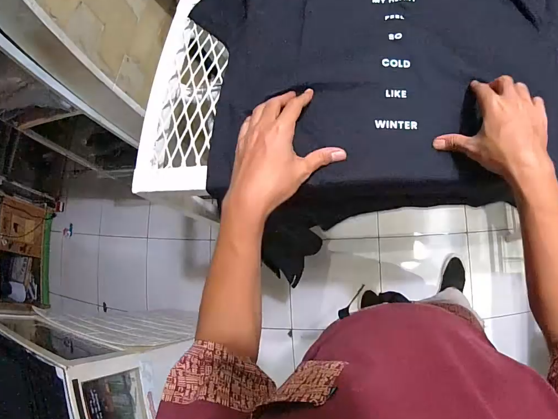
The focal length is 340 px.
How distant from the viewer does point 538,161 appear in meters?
0.261

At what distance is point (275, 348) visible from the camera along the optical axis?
1.408m

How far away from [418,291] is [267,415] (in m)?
1.224

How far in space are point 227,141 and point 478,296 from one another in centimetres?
131.4

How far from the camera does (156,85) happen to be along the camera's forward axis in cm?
53.0

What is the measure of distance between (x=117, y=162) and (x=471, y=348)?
1234 mm

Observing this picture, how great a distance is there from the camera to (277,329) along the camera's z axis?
59.23 inches

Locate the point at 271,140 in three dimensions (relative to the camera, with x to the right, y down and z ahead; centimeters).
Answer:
(-0.9, -7.4, 36.8)

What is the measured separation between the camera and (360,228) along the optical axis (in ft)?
4.644

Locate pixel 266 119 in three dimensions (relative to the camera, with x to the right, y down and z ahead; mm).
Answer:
(-18, -103, 394)

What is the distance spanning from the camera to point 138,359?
0.691 meters

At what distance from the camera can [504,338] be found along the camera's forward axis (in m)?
1.283

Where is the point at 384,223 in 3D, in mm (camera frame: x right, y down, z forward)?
(451, 60, 1413)

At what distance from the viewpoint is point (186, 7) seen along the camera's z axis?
555 mm

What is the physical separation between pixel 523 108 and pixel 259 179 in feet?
0.989

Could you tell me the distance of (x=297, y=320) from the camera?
1.445 m
